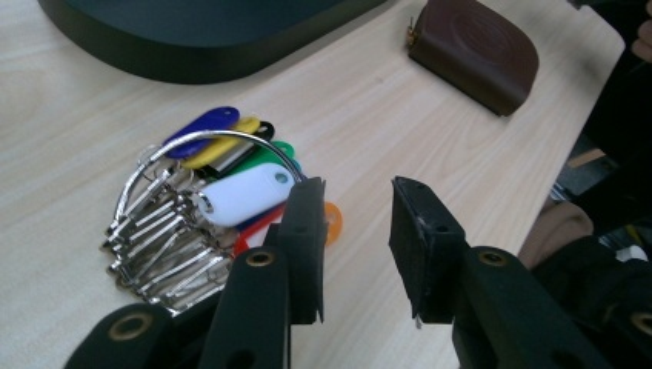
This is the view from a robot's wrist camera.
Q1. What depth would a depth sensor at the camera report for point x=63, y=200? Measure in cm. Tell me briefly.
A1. 14.5 centimeters or so.

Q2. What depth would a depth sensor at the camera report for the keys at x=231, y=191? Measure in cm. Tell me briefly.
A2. 14.9 centimeters or so.

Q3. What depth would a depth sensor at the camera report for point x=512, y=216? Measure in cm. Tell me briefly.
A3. 23.4 centimeters or so.

